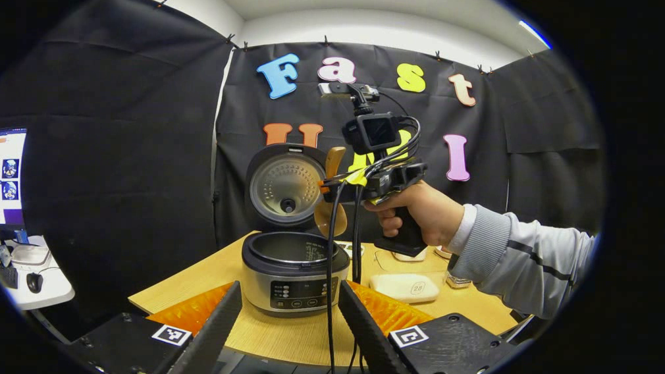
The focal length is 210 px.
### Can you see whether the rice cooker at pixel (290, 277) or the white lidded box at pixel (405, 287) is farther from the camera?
In terms of distance to the camera, between the rice cooker at pixel (290, 277) and the white lidded box at pixel (405, 287) the larger belongs to the white lidded box.

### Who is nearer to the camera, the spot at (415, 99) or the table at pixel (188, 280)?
Comparing how far the spot at (415, 99) and the table at pixel (188, 280) are from the camera, the nearer is the table at pixel (188, 280).

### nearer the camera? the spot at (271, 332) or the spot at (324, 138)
Looking at the spot at (271, 332) and the spot at (324, 138), what sits nearer the lens is the spot at (271, 332).

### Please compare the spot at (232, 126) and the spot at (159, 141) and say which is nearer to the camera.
Looking at the spot at (232, 126) and the spot at (159, 141), the camera sits closer to the spot at (159, 141).

